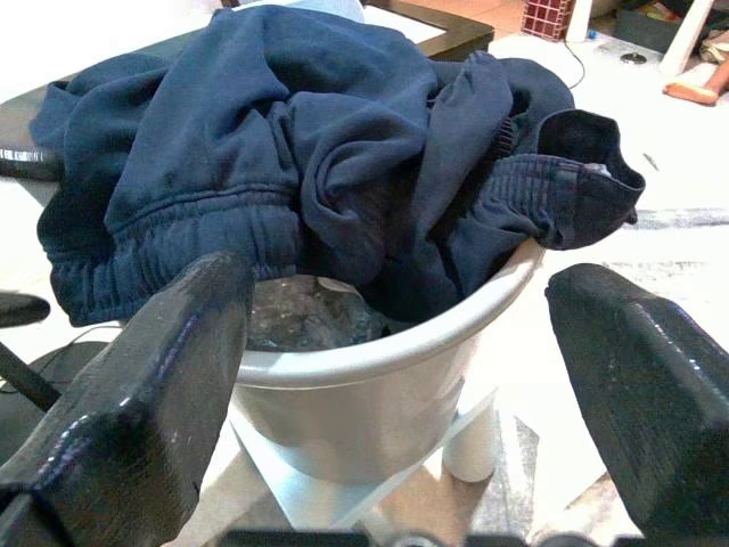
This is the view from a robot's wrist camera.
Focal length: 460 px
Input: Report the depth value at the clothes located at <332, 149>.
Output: Looks like 22.5 cm.
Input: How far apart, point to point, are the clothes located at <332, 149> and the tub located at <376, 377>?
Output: I'd say 11.6 cm.
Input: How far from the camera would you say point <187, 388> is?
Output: Its depth is about 6.8 cm.
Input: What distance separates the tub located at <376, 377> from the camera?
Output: The tub located at <376, 377> sits about 22.9 cm away.
